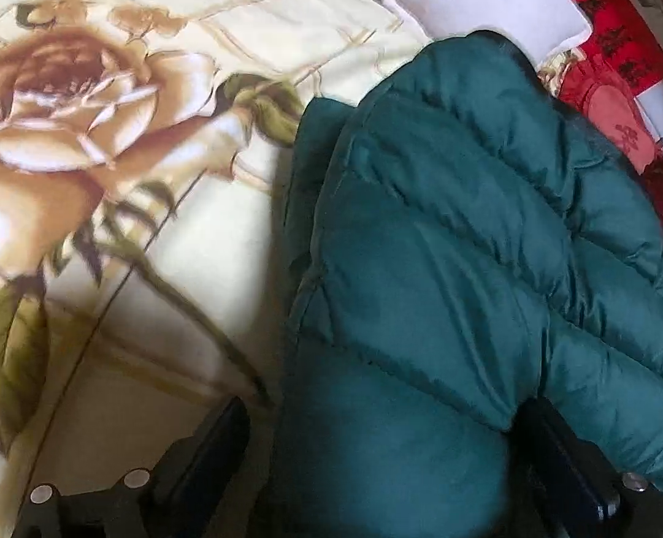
**Question:** depth of the point at (465,310)
Options: 4.1cm | 8.7cm
**Answer:** 8.7cm

**Question:** Camera-to-cream rose-print cover at (83,150) range?
Options: 6.3cm | 13.0cm
**Answer:** 13.0cm

**Question:** What's the spatial distance between the point at (310,490) and the cream rose-print cover at (83,150)?
Options: 15.3cm | 7.1cm
**Answer:** 15.3cm

**Question:** Please report how much more distance separates the camera from the point at (279,328) than from the point at (310,490).
Options: 13.0cm | 6.9cm | 24.3cm
**Answer:** 6.9cm

**Question:** What is the depth value of the point at (189,118)?
Options: 16.7cm | 32.2cm
**Answer:** 16.7cm

**Question:** Who's farther from the camera here, the point at (99,273) or the point at (294,55)?
Options: the point at (99,273) | the point at (294,55)
**Answer:** the point at (294,55)

